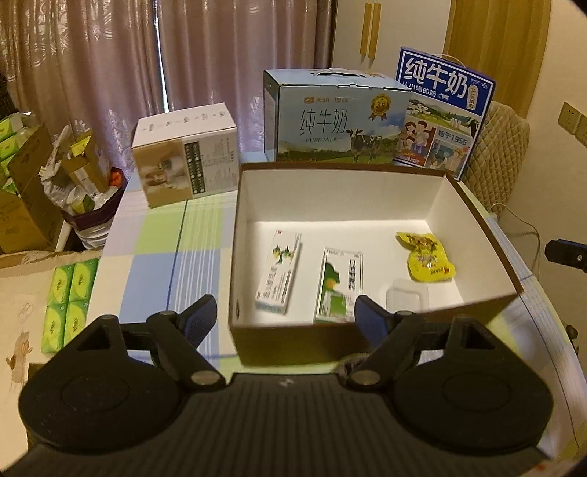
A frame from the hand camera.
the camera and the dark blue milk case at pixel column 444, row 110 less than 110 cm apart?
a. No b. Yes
b
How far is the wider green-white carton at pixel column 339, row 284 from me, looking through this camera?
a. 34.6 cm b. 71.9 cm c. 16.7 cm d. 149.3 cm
a
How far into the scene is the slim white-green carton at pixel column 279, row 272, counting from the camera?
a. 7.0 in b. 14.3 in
b
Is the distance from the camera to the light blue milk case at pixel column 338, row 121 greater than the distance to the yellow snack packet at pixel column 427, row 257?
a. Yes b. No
a
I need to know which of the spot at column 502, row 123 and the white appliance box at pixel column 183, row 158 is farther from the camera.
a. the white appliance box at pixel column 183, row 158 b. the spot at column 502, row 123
b
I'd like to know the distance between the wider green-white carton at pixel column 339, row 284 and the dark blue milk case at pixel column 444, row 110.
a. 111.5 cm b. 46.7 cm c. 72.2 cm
b
